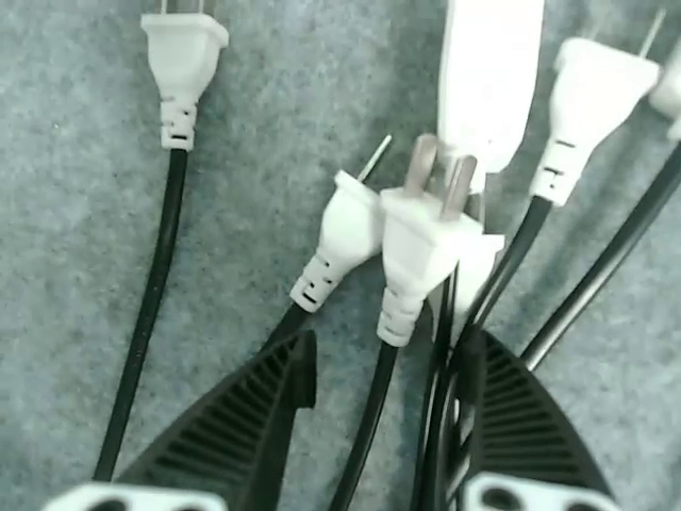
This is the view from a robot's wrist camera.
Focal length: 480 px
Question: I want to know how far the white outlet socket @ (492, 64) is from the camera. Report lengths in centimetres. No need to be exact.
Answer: Roughly 11 cm.

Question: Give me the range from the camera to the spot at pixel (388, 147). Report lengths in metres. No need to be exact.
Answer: Roughly 0.14 m.

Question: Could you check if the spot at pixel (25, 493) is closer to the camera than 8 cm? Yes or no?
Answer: No.

